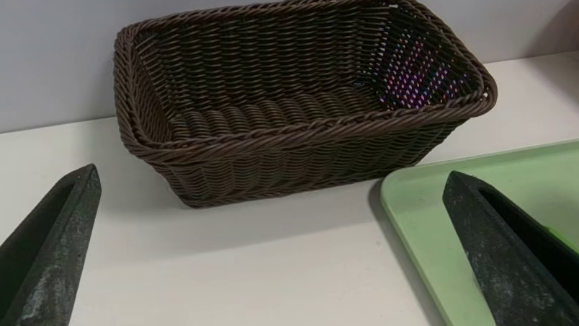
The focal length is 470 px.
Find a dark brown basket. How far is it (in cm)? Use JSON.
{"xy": [294, 95], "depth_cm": 51.5}
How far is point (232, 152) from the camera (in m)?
0.329
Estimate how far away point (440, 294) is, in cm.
34.6
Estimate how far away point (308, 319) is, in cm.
34.0
